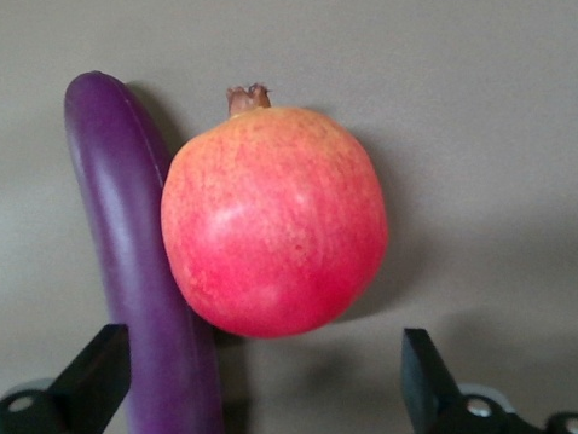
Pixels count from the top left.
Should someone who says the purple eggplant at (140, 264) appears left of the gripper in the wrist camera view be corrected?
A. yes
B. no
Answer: B
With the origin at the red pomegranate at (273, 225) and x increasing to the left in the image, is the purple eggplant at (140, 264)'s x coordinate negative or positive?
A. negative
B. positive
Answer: B
